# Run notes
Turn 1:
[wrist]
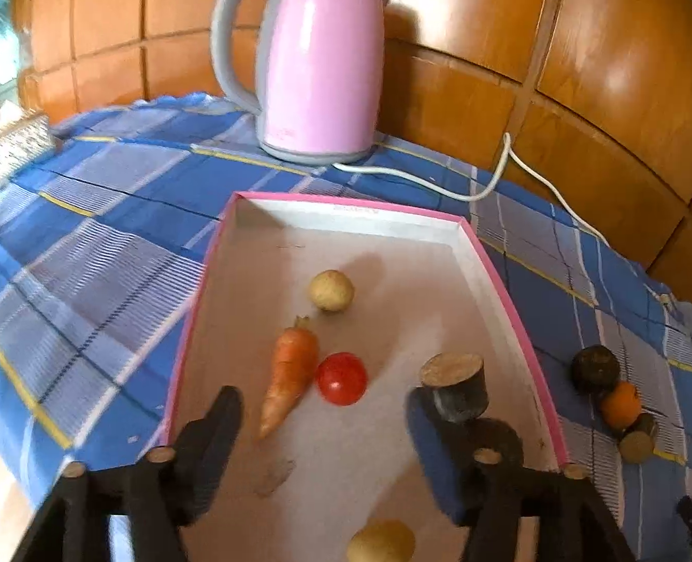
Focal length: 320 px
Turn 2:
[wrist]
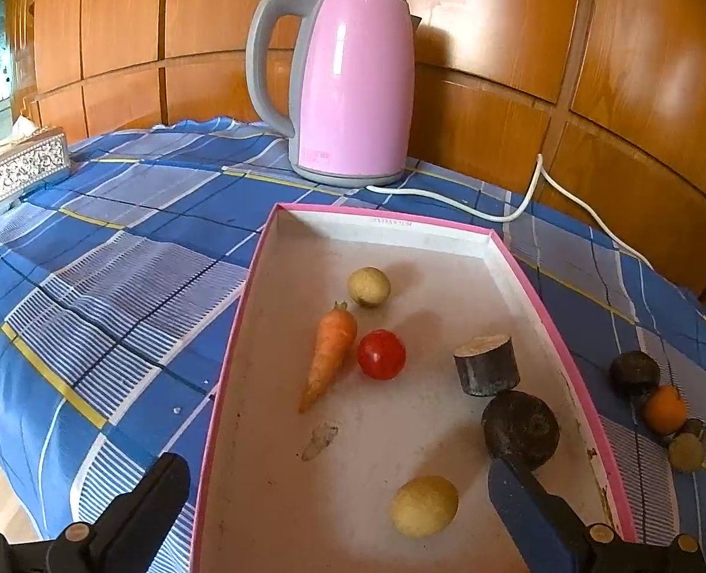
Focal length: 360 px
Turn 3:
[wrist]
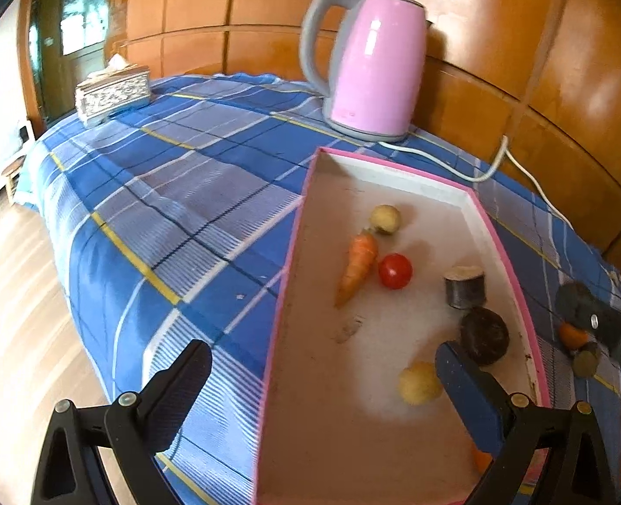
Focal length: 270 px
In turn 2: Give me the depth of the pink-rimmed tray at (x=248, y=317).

roughly 19.2 centimetres

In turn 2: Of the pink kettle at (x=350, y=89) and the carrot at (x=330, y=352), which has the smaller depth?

the carrot

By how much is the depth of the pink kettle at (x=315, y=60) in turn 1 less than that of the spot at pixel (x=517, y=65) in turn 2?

14.4 centimetres

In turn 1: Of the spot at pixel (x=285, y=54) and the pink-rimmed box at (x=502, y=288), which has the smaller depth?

the pink-rimmed box at (x=502, y=288)

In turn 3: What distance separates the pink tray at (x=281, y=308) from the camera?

roughly 14.3 centimetres

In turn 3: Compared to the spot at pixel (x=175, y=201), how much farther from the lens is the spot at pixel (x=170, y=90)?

roughly 29.8 centimetres

